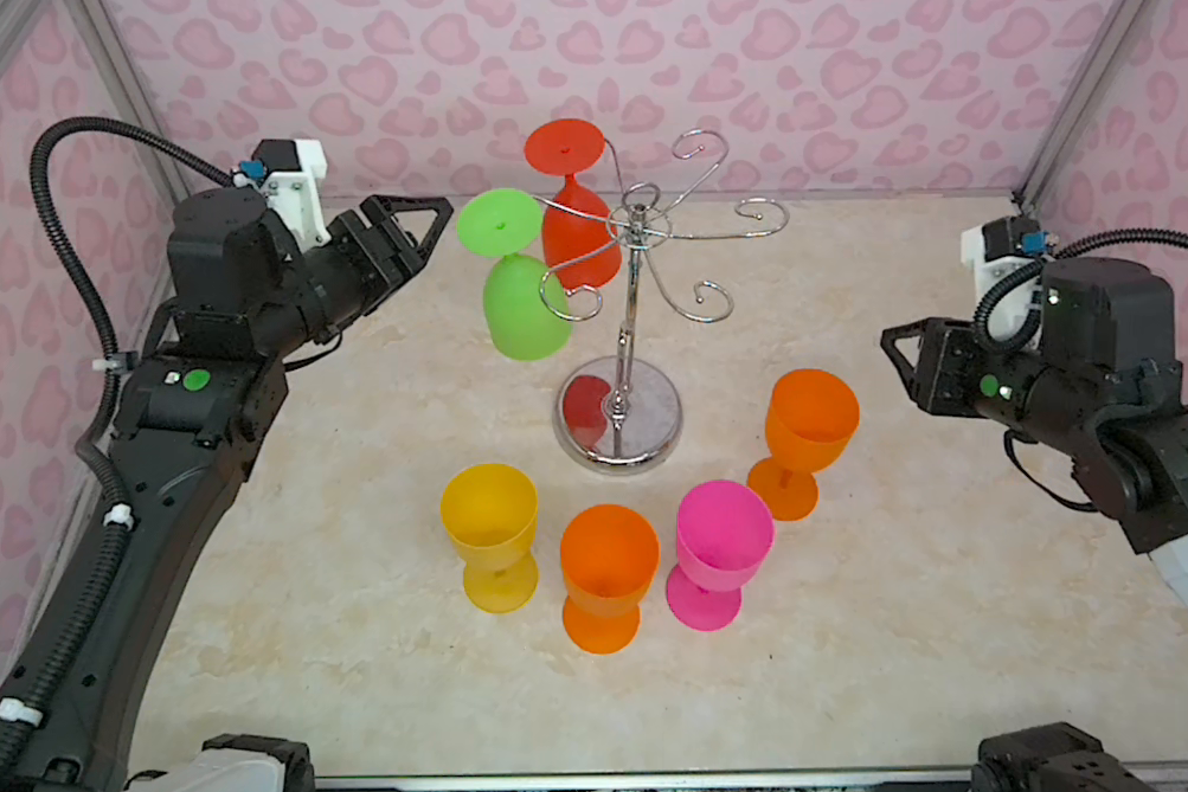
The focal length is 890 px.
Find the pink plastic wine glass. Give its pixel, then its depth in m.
(723, 532), 0.805 m
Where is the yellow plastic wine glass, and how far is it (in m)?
(492, 522), 0.832 m
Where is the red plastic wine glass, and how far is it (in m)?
(586, 250), 0.742 m
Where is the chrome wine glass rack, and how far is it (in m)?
(607, 407), 1.005 m
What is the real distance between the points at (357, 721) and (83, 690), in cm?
45.5
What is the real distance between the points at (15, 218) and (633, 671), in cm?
77.1
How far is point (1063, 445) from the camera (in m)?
0.56
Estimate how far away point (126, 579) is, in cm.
45.0
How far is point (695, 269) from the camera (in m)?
1.14
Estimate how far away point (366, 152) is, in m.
1.20
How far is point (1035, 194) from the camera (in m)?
1.24
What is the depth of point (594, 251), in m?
0.74
